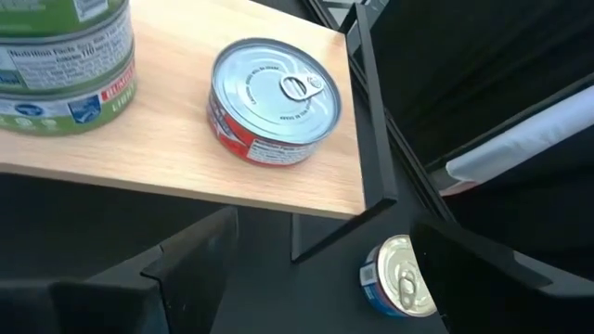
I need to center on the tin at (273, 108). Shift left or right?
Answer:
left
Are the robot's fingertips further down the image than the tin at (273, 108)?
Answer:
yes
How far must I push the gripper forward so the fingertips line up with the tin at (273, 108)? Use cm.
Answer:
9
